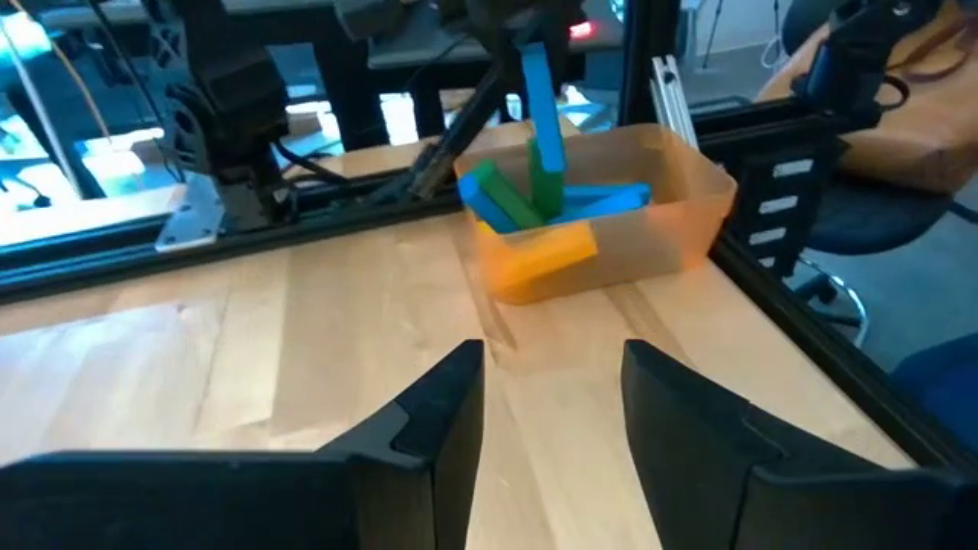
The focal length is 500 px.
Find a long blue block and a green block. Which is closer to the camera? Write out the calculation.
Long blue block: pixel (538, 78), depth ≈ 29.2 cm
Green block: pixel (497, 188), depth ≈ 33.7 cm
Comparison: 29.2 < 33.7
Answer: long blue block
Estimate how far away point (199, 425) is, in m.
0.301
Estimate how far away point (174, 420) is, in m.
0.304
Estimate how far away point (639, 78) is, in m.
0.433
